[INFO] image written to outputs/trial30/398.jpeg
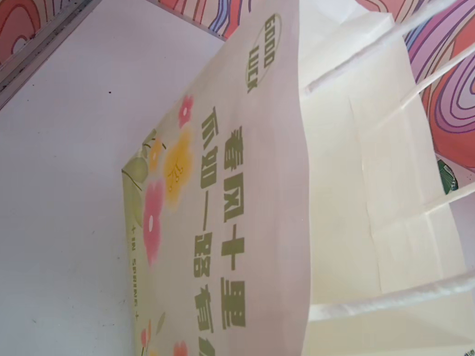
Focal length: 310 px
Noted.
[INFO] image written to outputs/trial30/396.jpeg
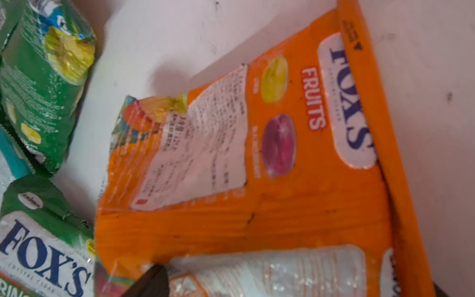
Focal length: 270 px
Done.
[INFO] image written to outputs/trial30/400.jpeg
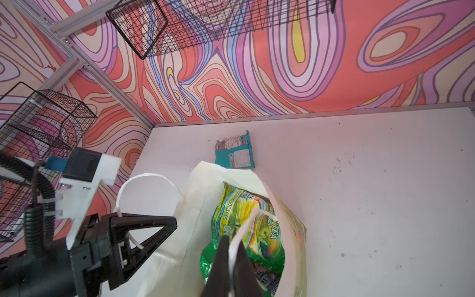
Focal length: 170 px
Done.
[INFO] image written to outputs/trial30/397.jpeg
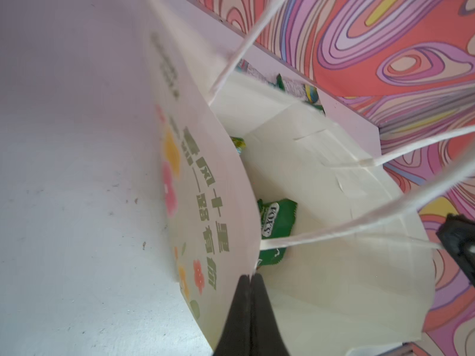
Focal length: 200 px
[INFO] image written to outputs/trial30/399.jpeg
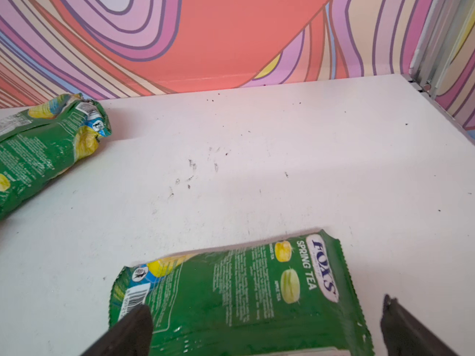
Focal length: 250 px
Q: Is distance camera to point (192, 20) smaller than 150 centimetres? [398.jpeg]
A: yes
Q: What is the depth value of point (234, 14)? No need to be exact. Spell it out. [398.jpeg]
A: sixty-one centimetres
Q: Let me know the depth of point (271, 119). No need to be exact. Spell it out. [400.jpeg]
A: sixty-five centimetres
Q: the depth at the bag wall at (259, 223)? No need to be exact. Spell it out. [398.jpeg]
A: twelve centimetres
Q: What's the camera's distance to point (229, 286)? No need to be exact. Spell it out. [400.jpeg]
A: seven centimetres
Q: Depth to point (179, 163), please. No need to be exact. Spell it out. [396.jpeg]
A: twelve centimetres
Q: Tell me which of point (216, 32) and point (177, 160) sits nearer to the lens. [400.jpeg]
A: point (216, 32)
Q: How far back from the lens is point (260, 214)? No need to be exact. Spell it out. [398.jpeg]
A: twelve centimetres
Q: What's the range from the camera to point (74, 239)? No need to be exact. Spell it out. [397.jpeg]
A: twenty-seven centimetres
